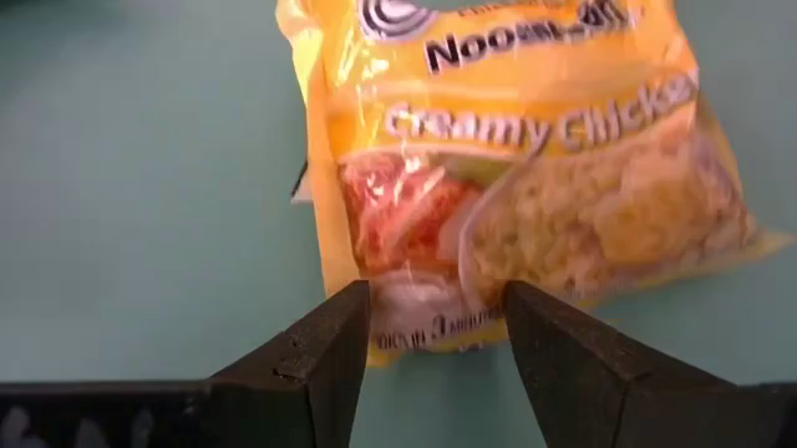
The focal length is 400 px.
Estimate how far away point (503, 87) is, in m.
0.097
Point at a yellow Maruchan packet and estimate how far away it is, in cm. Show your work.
Pixel: (521, 157)
Opposite edges: (311, 185), (708, 108)
Span in the image = √((708 - 311)² + (185 - 108)²) = 404 px
True span ≈ 10.5 cm
Depth = focal length · true span / span in the image = 400 · 10.5 / 404 = 10.4 cm
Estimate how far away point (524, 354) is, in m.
0.092
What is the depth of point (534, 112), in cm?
9.5
